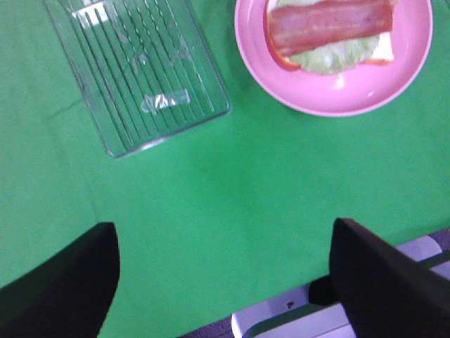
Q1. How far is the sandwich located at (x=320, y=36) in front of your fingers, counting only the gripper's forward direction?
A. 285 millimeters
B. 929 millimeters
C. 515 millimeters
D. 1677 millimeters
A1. A.

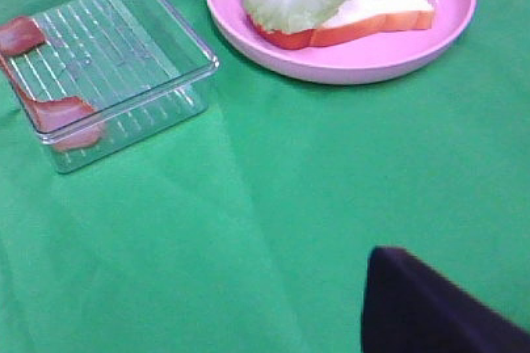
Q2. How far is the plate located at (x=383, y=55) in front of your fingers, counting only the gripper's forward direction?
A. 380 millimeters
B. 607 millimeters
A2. A.

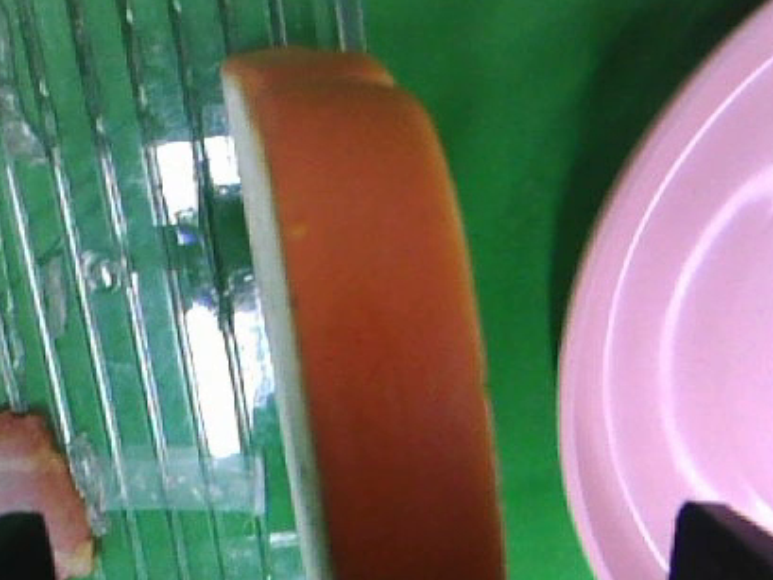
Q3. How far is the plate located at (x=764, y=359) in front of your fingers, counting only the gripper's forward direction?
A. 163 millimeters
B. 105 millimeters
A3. B.

